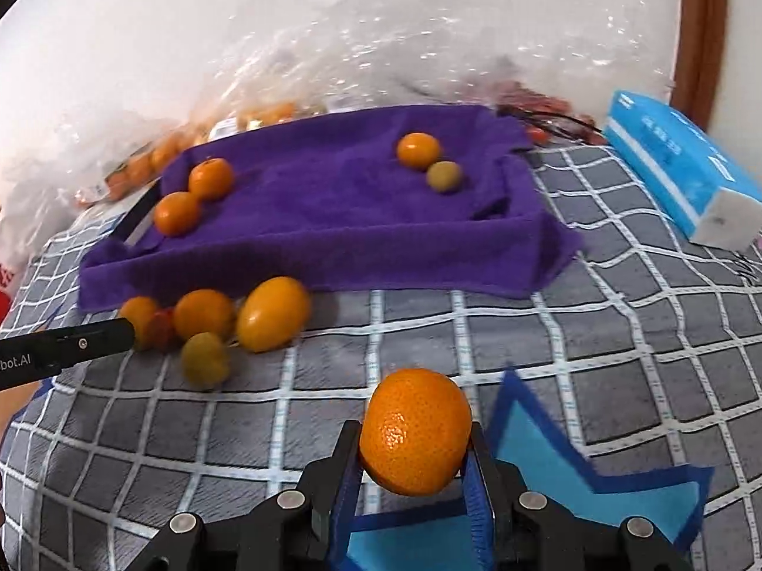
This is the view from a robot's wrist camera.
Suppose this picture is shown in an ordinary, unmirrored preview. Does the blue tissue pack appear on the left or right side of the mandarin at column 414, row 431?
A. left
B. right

B

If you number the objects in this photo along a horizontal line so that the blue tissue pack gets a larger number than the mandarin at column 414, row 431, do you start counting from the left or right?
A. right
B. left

B

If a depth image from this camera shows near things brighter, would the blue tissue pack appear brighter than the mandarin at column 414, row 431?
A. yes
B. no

B

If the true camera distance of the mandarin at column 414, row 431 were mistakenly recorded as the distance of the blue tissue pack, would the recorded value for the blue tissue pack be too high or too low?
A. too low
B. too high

A

